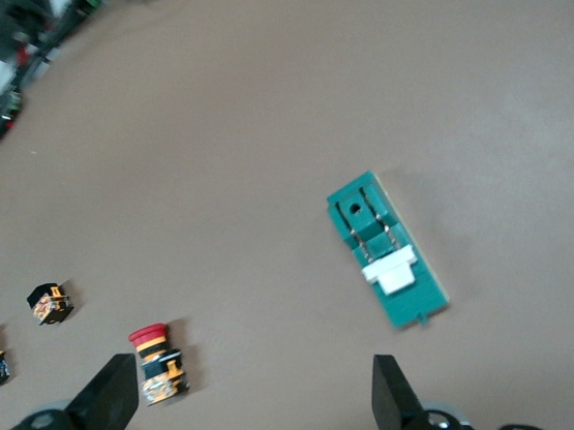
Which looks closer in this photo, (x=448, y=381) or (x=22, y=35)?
(x=448, y=381)

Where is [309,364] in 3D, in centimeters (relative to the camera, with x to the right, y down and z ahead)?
(2.0, 13.2, 34.8)

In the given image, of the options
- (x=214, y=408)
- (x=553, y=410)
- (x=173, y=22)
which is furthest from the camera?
(x=173, y=22)

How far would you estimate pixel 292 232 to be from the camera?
0.374 m

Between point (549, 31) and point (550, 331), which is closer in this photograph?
point (550, 331)

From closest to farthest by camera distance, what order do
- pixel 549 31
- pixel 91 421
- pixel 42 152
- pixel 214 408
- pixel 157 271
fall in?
pixel 91 421, pixel 549 31, pixel 214 408, pixel 157 271, pixel 42 152

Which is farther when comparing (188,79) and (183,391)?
(188,79)

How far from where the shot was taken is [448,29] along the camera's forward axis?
0.335 m

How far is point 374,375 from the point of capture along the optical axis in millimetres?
142

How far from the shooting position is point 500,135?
30.5 centimetres

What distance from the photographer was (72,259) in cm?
51.0

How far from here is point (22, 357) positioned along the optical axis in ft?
1.740

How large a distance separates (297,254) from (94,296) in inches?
10.89

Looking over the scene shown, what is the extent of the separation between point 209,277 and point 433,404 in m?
0.236

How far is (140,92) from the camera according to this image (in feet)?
1.624

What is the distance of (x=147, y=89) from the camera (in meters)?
0.489

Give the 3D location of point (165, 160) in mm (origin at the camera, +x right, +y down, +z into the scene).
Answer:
(-138, -62, 460)

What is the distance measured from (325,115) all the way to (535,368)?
10.38 inches

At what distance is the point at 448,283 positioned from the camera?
0.306 metres

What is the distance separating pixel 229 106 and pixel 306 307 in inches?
8.82

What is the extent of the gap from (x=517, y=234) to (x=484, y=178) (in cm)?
4.8

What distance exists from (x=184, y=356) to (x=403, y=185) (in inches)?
10.86

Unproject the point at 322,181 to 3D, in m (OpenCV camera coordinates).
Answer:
(0.032, -0.030, 0.368)
